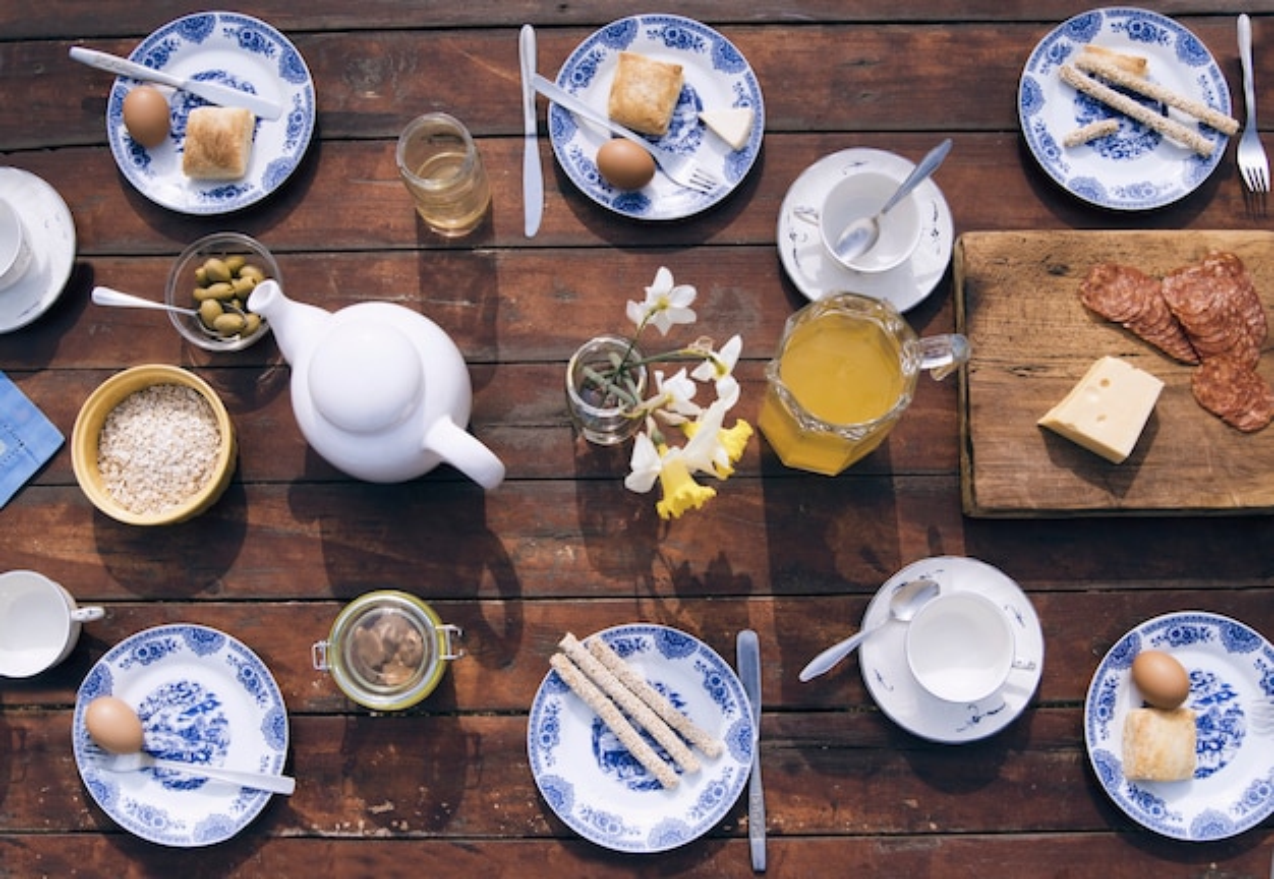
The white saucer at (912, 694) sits 131 cm from the camera.
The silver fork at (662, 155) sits 137 cm from the camera.
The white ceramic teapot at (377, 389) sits 117 cm from the camera.
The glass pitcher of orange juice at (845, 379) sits 127 cm from the camera.
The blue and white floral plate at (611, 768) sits 132 cm from the camera.
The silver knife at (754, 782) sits 132 cm from the camera.
